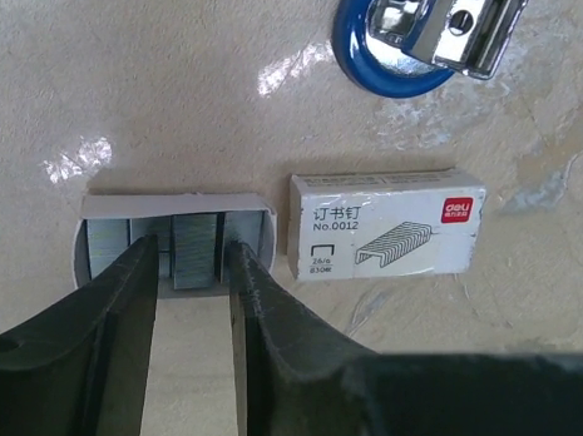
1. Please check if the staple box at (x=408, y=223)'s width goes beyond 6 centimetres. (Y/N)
N
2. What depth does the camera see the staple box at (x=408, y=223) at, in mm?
About 142 millimetres.
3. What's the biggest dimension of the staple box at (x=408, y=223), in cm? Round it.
Roughly 6 centimetres at its longest.
